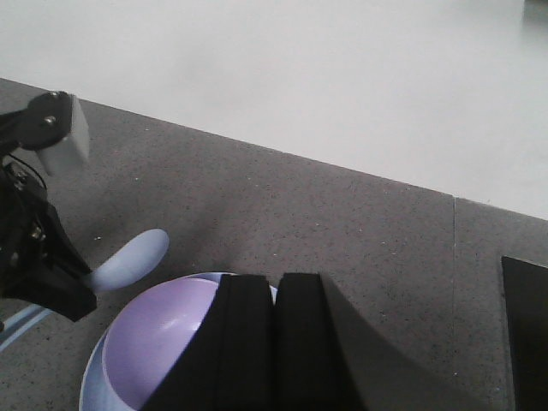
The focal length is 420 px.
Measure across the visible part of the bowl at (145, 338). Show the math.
Real size ~ 11.6 cm
Endpoints: (111, 388), (189, 278)
Apparent size = sqrt((189 - 111)**2 + (388 - 278)**2) = 135 px
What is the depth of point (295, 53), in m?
0.590
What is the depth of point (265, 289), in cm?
10.3
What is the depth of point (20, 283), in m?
0.258
